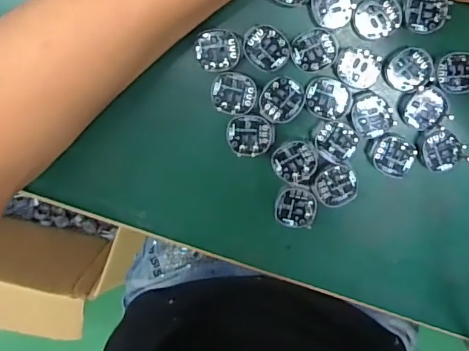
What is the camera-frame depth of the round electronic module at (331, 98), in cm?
28.2
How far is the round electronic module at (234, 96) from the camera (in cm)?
27.9
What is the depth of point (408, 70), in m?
0.28
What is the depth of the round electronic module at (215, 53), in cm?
27.4
